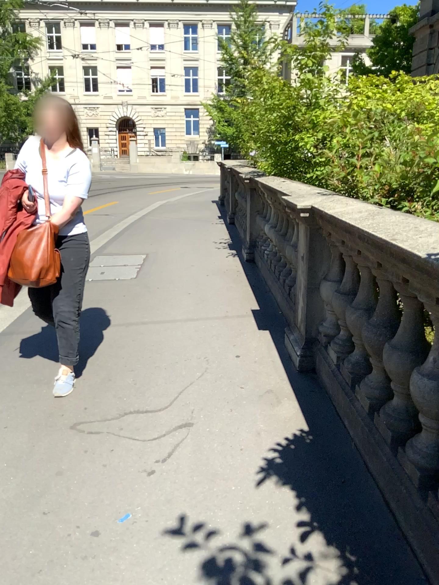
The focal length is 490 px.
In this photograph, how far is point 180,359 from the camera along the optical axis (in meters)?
3.29

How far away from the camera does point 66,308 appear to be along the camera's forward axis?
2850 millimetres

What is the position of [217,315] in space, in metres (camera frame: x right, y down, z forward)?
(-0.03, 0.21, 4.13)

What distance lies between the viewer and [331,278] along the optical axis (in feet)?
9.45

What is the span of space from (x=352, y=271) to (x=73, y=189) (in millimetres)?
1636

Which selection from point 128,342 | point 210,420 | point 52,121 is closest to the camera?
point 210,420

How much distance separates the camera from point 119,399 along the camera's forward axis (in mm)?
2766

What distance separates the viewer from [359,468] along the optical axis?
2.12 metres

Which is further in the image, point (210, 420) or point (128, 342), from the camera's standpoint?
point (128, 342)

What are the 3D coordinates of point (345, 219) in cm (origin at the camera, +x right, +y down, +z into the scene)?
(56, -32, 216)

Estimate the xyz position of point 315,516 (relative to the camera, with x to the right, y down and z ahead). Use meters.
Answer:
(0.36, 0.86, 1.85)

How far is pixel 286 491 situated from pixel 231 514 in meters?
0.26

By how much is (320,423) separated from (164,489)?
882 mm

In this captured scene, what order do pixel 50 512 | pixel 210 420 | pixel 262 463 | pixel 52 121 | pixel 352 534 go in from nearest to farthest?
pixel 352 534
pixel 50 512
pixel 262 463
pixel 210 420
pixel 52 121

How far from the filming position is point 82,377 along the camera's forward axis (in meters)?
3.07

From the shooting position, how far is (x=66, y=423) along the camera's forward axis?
254 centimetres

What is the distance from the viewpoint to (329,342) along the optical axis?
2883 millimetres

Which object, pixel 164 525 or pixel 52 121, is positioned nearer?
pixel 164 525

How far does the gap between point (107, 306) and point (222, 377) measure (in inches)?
72.4

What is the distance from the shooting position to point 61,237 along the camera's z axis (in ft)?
9.22

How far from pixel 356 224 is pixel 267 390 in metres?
1.22

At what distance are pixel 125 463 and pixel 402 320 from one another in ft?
4.46
